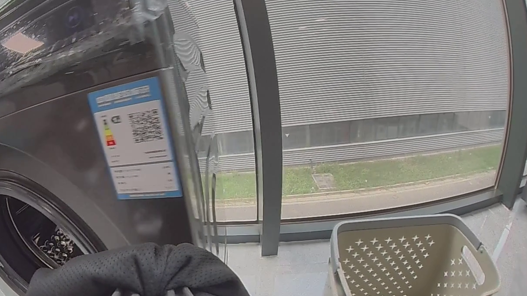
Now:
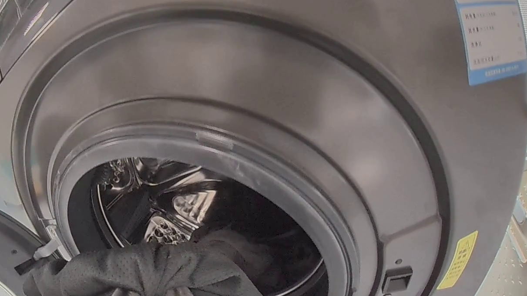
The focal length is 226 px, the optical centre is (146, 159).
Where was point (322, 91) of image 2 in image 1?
[62, 189]
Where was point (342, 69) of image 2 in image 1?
[65, 184]
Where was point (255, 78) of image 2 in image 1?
[42, 179]
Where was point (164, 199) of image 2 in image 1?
hidden
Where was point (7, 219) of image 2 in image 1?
out of view
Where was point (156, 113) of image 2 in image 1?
[15, 180]
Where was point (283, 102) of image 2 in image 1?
[52, 189]
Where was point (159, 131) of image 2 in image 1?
[16, 187]
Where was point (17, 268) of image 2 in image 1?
out of view
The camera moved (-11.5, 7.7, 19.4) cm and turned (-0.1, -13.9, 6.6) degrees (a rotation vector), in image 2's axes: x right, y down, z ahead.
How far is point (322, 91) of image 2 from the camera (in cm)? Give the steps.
In image 1: (62, 189)
Lens distortion: too large to triangulate
Depth ~ 8.8 cm
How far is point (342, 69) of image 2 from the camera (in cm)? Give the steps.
In image 1: (65, 184)
Lens distortion: too large to triangulate
Depth ~ 7.8 cm
